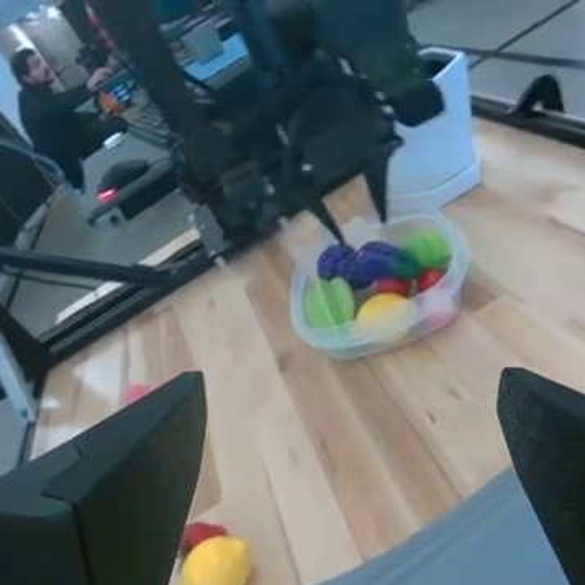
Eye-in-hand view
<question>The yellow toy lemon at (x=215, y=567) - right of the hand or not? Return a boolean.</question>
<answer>False</answer>
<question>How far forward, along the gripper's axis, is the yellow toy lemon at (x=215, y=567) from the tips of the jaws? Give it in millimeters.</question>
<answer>171 mm.</answer>
